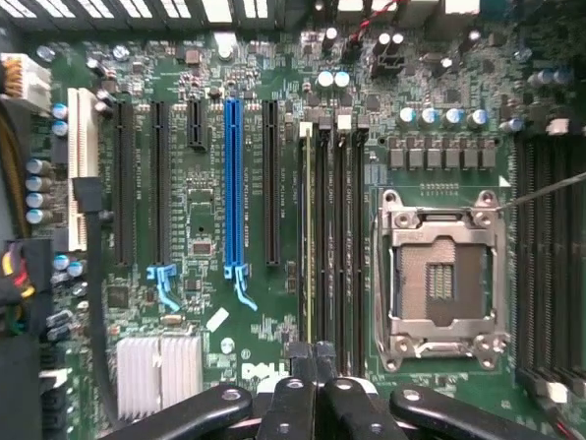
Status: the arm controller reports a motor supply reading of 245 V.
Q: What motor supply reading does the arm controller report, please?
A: 245 V
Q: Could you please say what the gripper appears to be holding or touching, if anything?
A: The gripper's fingers are together at the lower end of a thin upright stick in one of the memory slots, and it appears to be holding or touching it.
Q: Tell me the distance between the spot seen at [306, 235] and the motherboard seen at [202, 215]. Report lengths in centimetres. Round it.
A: 6 centimeters
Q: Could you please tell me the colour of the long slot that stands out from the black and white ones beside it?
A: That long slot is blue.
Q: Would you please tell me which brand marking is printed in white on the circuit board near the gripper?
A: The white marking reads "DELL".
